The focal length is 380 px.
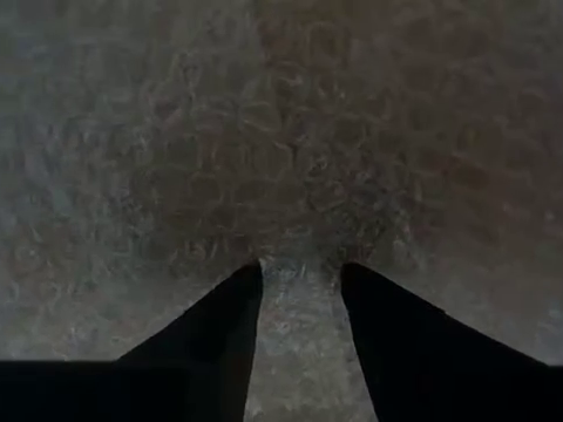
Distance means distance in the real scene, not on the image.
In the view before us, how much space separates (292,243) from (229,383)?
1.89 inches

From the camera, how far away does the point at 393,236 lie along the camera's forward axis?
107 millimetres

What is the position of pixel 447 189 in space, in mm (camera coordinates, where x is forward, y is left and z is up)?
(104, -45, 6)

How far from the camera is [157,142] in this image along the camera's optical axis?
9.1 cm

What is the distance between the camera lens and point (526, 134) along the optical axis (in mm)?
103

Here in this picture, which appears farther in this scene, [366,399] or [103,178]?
[366,399]

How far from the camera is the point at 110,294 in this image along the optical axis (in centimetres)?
10.3

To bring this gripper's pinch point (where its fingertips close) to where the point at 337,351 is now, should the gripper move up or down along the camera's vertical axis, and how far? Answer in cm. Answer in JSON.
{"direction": "down", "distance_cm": 2.4}

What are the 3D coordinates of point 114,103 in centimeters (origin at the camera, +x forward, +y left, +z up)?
(8.7, 3.9, 2.5)

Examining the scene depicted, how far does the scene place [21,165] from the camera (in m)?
0.089

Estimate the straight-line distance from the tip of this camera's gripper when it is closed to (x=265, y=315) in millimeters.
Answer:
15

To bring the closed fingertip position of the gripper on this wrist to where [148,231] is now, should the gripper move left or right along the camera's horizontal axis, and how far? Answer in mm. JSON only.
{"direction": "left", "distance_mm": 40}

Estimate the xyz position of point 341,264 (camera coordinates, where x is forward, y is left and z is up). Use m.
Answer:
(0.108, -0.017, -0.015)

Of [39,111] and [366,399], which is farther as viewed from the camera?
[366,399]

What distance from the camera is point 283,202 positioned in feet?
0.327

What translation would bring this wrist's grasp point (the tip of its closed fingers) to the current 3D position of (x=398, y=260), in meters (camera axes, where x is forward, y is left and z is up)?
(0.000, -0.028, 0.005)

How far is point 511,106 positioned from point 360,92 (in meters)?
0.040

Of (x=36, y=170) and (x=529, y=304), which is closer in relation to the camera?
(x=36, y=170)

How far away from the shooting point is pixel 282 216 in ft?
0.331

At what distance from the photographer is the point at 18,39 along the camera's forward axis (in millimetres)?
80

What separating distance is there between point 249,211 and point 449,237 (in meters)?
0.057

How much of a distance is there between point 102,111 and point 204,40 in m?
0.029

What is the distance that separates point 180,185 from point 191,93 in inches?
0.90

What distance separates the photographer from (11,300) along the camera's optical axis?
0.099 meters
